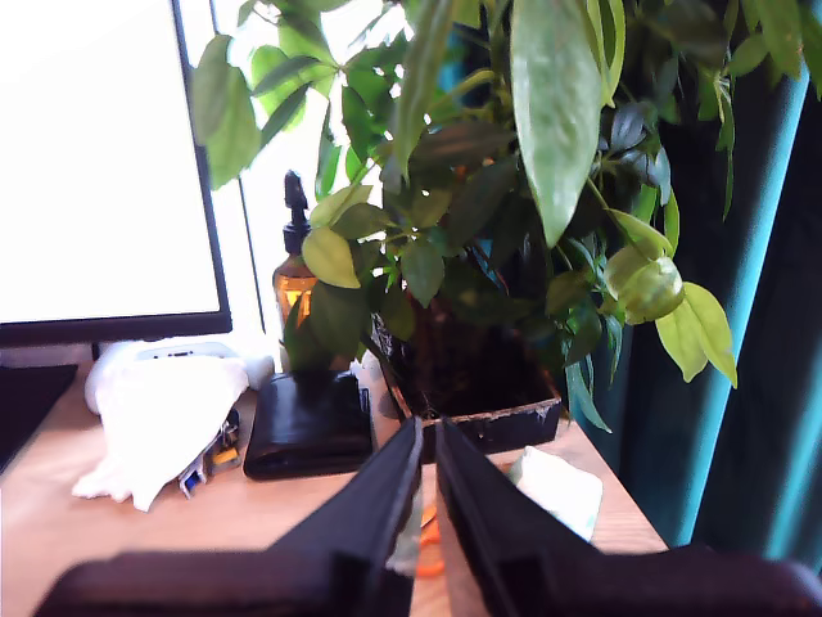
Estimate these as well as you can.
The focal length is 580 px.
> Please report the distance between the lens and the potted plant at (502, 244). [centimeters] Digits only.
40.5
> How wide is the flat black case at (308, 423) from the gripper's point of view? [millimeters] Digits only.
91
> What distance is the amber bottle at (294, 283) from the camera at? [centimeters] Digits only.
48.9
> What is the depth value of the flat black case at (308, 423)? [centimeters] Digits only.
45.4
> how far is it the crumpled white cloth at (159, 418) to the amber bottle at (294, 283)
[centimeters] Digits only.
14.5
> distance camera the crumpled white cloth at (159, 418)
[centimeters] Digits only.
43.6
